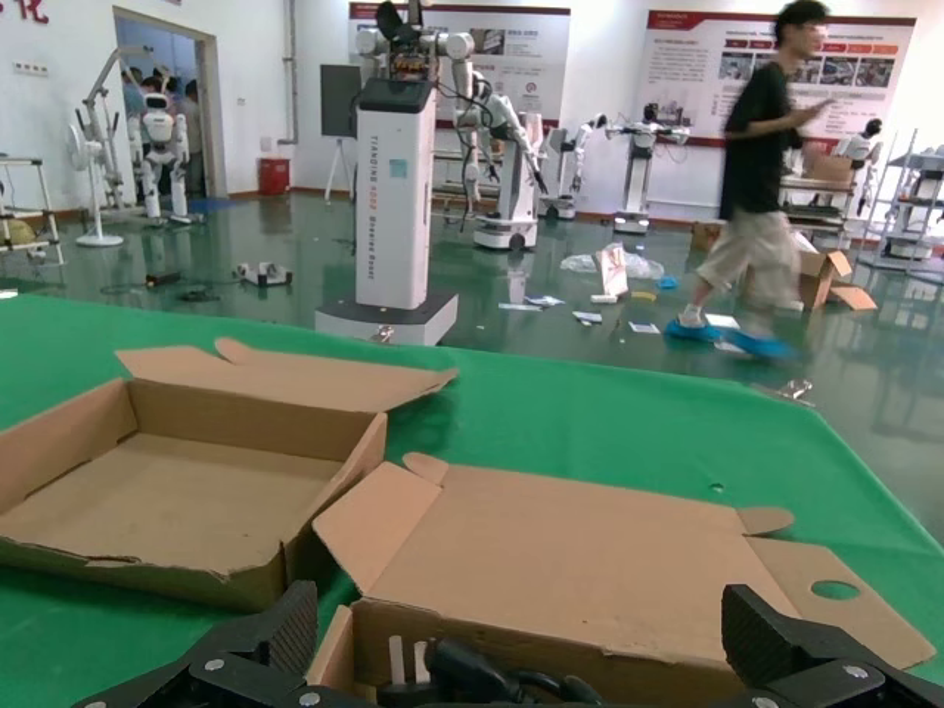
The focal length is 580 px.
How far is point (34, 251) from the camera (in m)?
4.353
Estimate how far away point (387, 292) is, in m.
2.644
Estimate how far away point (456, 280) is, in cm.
432.2
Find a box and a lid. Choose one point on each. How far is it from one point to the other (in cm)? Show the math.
Box: at (179, 480), depth ≈ 46.5 cm
Lid: at (319, 382), depth ≈ 61.1 cm
Difference in the image plane ≈ 10.5 cm
Depth difference = 61.1 − 46.5 = 14.6 cm
Straight-line distance = √(difference in the image plane² + depth difference²) = √(10.5² + 14.6²) = 18.0 cm
